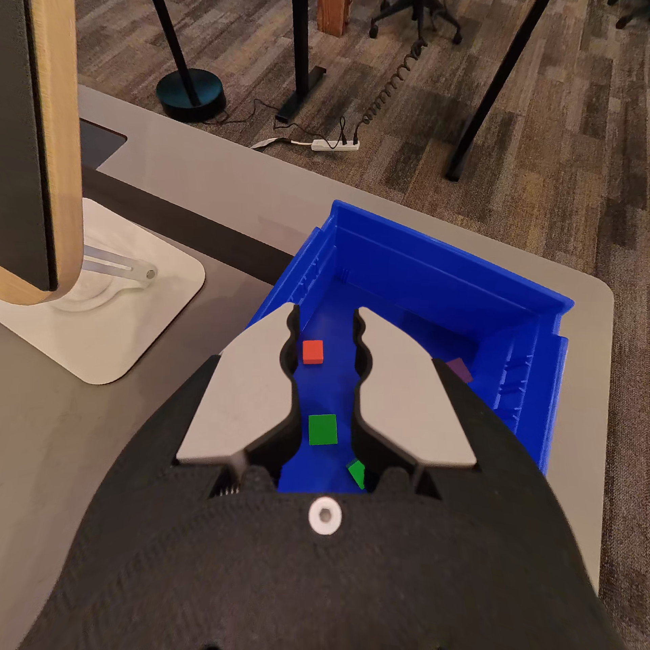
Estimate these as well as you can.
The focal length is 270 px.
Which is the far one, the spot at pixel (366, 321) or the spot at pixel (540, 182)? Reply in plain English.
I'd go with the spot at pixel (540, 182).
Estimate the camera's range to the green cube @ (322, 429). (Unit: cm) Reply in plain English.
That's 24.2 centimeters.
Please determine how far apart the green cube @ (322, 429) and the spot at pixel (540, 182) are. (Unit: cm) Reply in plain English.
Approximately 199.8 centimeters.
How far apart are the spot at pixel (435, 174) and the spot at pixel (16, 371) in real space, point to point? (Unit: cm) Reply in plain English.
About 179.9 centimeters, straight-line.
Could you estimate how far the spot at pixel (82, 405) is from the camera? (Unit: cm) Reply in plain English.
About 26.6 centimeters from the camera.
